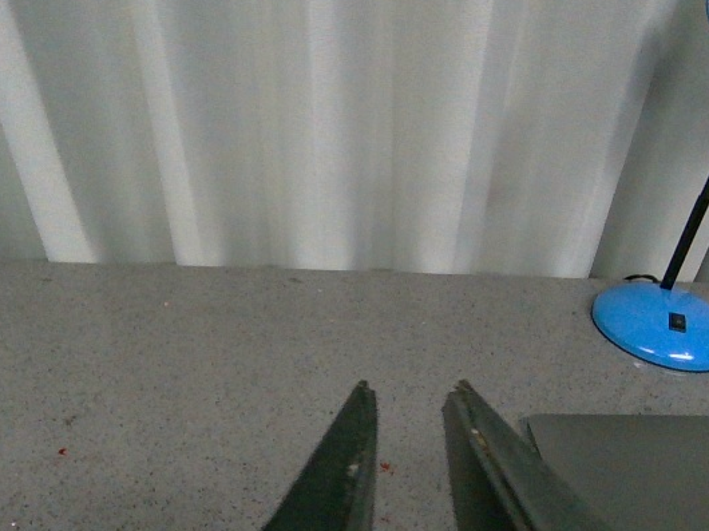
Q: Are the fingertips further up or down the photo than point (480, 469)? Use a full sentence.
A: In the photo, the fingertips appear further up.
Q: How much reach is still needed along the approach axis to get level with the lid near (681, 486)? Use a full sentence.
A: The lid near (681, 486) lies ahead of the gripper tips, along the gripper axis, by 7.2 inches.
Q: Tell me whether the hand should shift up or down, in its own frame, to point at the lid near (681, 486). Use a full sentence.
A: In the gripper's frame, pointing straight at the lid near (681, 486) requires the gripper to move down.
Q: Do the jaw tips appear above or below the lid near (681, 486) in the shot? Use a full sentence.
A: In the shot, the jaw tips are above the lid near (681, 486).
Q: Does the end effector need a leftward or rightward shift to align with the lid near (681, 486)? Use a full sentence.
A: From the hand's current position, the lid near (681, 486) is to the right.
